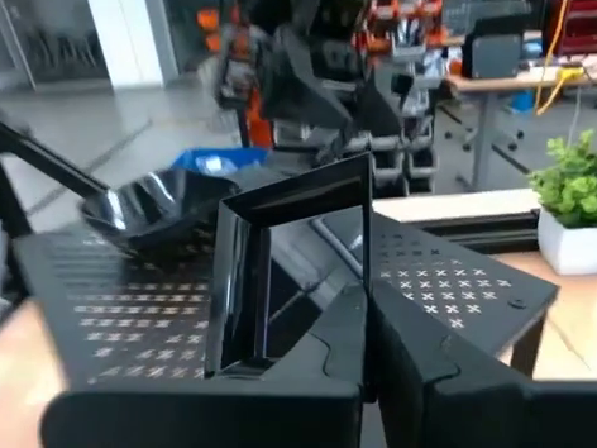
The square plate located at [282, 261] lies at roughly 0.139 m from the camera.
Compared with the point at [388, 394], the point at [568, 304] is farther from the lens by 0.335 m.
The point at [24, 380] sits 0.400 m from the camera.
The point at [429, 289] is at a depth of 0.223 m.
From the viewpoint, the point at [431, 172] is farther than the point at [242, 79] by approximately 1.719 m.
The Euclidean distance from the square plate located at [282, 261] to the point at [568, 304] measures 0.411 m.
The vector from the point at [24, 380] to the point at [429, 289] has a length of 0.394 m.
